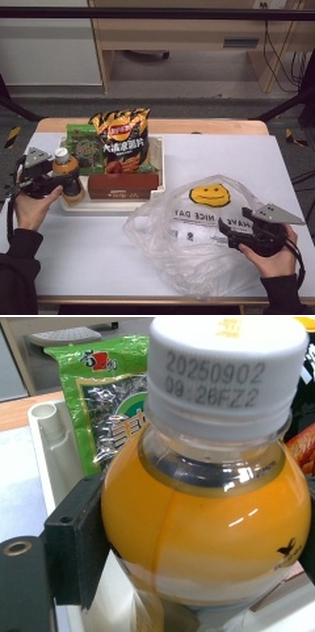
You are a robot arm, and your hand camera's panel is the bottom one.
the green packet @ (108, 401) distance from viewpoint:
0.195 m
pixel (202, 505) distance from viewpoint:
0.062 m
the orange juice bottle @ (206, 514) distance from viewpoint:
0.062 m
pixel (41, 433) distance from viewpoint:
0.186 m
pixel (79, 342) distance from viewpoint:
1.621 m
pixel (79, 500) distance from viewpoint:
0.080 m
